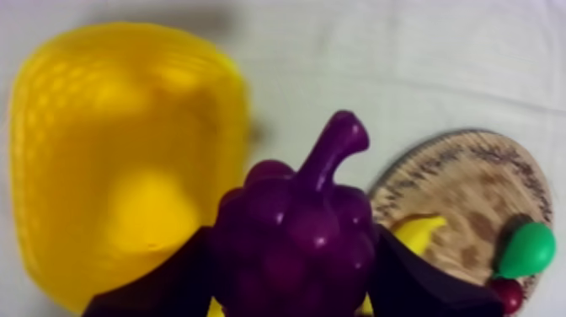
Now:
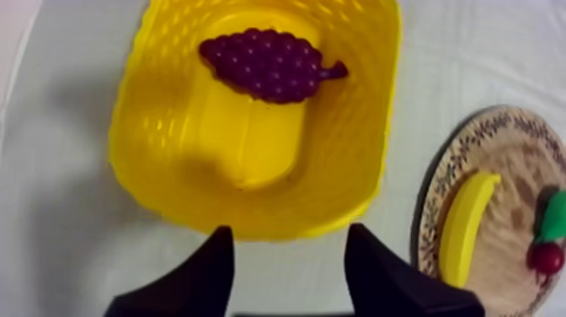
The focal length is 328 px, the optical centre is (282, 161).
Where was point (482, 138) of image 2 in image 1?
[420, 179]
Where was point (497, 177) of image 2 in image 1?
[439, 220]
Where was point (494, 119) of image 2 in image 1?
[438, 153]
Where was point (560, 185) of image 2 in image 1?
[532, 213]
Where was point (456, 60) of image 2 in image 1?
[390, 82]
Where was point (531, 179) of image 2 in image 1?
[491, 212]
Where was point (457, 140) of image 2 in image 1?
[384, 187]
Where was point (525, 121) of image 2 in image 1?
[485, 147]
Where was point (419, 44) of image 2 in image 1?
[335, 71]
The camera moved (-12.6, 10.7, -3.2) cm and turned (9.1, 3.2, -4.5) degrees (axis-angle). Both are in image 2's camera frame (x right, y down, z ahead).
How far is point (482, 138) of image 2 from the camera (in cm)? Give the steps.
In image 1: (420, 179)
Lens distortion: too large to triangulate
Depth by eye ~ 34.7 cm
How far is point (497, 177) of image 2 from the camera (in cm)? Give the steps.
In image 1: (439, 220)
Lens distortion: too large to triangulate
Depth by eye ~ 34.6 cm
